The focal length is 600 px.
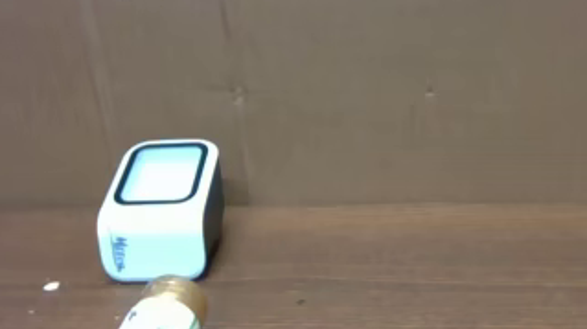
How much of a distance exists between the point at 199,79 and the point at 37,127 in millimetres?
196

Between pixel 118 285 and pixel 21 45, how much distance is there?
11.45 inches

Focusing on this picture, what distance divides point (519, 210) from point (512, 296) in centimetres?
16.7

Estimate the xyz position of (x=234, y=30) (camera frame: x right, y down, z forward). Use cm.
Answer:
(-5.5, -12.9, 60.9)

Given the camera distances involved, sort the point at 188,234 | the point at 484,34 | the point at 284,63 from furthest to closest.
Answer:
1. the point at 284,63
2. the point at 484,34
3. the point at 188,234

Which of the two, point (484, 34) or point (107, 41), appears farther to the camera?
point (107, 41)

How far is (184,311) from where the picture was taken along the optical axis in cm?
40.2

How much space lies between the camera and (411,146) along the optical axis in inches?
24.17

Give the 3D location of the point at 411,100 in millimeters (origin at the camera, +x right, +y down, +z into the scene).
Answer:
(119, -64, 597)

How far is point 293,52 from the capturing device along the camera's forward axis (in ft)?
1.987

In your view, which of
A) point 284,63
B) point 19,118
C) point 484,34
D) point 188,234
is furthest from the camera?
point 19,118

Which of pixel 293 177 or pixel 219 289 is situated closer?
pixel 219 289

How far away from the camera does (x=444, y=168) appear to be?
0.614 meters

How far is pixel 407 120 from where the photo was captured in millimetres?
606

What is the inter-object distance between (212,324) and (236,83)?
0.267 metres

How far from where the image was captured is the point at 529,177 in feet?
1.966

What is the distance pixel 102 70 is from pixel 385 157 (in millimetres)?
305

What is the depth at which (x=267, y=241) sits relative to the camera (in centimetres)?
57.7

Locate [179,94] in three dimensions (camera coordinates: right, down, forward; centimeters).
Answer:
(-11.5, -7.0, 64.5)

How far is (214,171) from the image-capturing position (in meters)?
0.549

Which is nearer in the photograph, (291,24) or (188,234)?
(188,234)

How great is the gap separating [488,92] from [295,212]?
0.763 ft

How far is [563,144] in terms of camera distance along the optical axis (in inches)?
22.87
